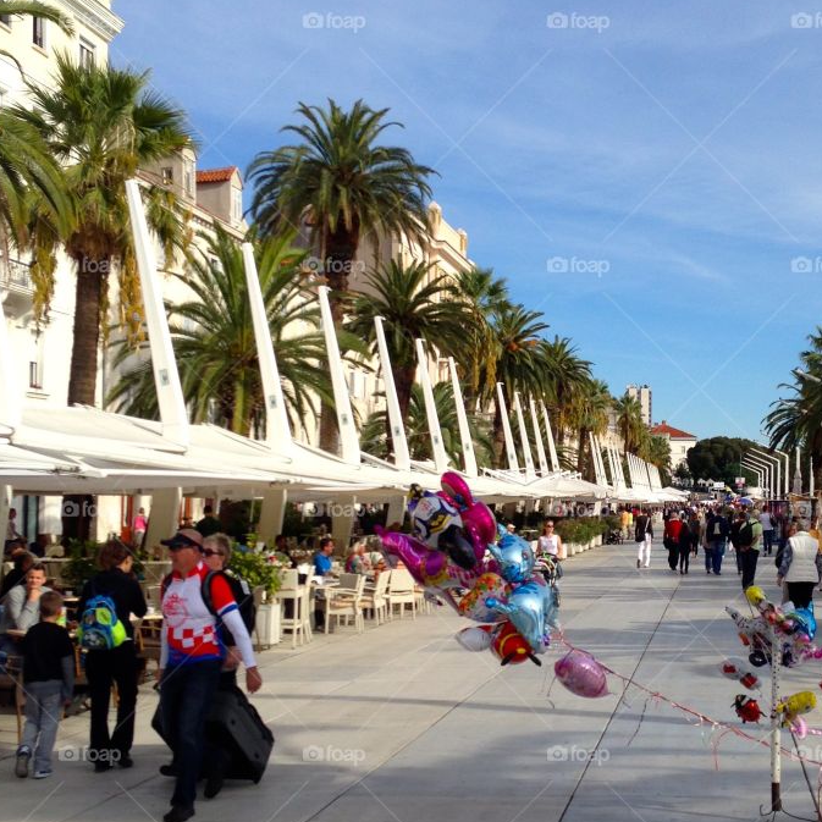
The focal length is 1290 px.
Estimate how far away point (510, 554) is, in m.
7.953
